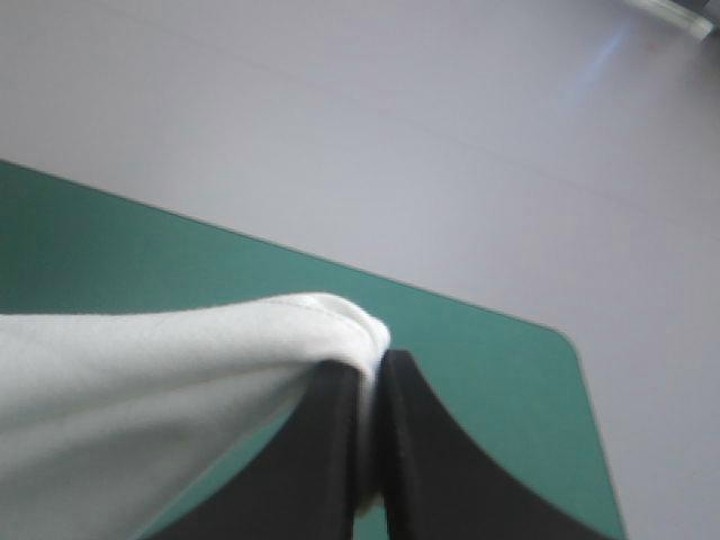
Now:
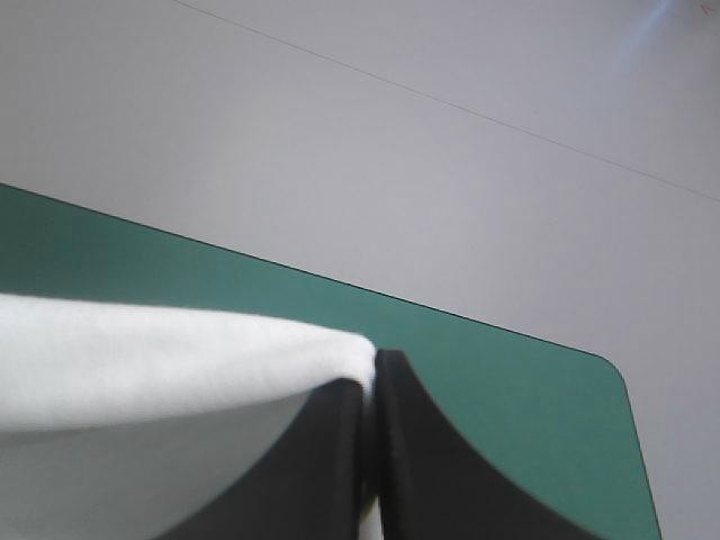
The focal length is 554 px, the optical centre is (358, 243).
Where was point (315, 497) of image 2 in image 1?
on the gripper
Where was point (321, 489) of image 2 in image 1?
on the gripper
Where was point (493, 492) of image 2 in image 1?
on the gripper
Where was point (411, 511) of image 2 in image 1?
on the gripper
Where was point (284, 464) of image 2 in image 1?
on the gripper
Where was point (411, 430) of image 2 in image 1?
on the gripper
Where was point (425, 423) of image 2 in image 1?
on the gripper
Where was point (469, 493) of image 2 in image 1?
on the gripper
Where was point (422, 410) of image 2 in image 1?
on the gripper
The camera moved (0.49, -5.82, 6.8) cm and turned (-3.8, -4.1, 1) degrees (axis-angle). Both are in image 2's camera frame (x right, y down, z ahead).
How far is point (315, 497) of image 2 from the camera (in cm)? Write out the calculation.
Match in image 1: it moves with the camera, so can't triangulate
Estimated depth ≈ 6.8 cm
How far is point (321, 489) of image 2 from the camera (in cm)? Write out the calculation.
Match in image 1: it moves with the camera, so can't triangulate
Estimated depth ≈ 6.9 cm
